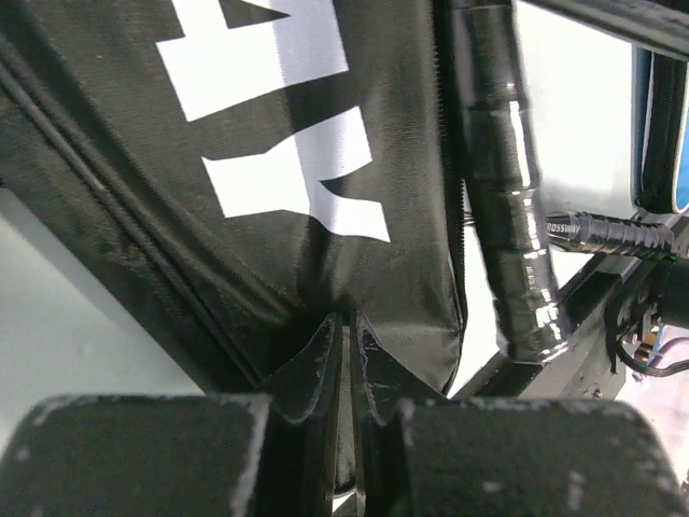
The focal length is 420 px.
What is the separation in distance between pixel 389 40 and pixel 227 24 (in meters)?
0.047

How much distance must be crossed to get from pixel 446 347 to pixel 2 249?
0.540 ft

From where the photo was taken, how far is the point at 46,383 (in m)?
0.096

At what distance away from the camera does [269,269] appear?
5.03 inches

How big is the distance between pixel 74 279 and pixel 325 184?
0.073 m

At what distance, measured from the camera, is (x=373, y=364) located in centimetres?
9.7

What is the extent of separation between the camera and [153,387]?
111mm

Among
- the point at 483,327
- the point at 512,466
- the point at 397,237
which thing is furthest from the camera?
the point at 483,327

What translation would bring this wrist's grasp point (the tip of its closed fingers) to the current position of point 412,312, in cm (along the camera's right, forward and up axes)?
(2.9, 2.3, -0.1)

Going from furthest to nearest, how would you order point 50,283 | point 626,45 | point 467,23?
point 626,45
point 467,23
point 50,283

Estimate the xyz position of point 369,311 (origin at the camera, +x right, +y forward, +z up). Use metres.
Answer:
(0.009, 0.157, -0.017)

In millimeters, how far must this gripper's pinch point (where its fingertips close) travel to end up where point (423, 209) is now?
50

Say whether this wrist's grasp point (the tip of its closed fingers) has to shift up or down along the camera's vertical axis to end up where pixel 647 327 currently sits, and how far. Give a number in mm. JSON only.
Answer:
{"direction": "down", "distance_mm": 38}

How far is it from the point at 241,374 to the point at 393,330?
0.066 m

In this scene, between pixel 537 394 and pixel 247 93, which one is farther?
pixel 537 394

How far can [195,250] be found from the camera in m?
0.111

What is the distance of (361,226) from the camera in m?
0.144

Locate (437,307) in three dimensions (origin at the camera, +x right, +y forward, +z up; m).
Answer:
(0.039, 0.181, -0.018)

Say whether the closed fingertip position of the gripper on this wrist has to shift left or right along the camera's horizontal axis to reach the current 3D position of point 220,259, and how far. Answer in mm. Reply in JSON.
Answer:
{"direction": "left", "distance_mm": 33}

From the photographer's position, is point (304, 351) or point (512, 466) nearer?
point (512, 466)

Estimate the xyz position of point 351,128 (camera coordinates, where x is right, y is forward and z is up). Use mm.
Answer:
(2, 130, 43)

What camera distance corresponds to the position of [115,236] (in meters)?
0.097

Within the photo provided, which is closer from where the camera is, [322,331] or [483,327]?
[322,331]

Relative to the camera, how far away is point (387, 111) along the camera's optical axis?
13.4cm

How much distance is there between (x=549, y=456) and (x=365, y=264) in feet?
0.396

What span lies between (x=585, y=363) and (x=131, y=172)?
1.117 ft

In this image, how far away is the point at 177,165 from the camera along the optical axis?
103mm
